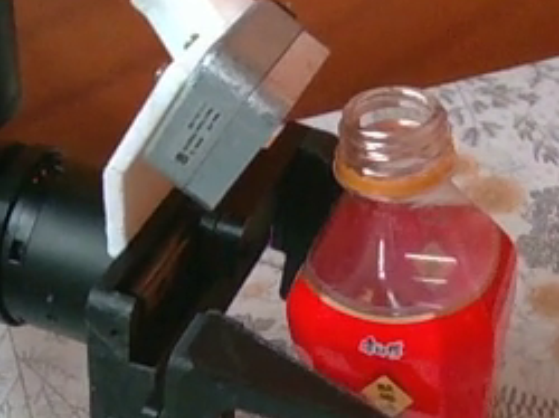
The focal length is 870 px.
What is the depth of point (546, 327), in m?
0.47
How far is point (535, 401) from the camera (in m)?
0.43
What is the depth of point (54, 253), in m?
0.25
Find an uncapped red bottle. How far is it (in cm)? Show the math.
Location: (403, 372)
Opposite edges: (303, 356), (497, 368)
Size in pixels = √((497 − 303)² + (368 − 356)²) = 194 px
True size ≈ 5.5 cm
Distance = focal length × true size / size in pixels = 870 × 5.5 / 194 = 24.7 cm
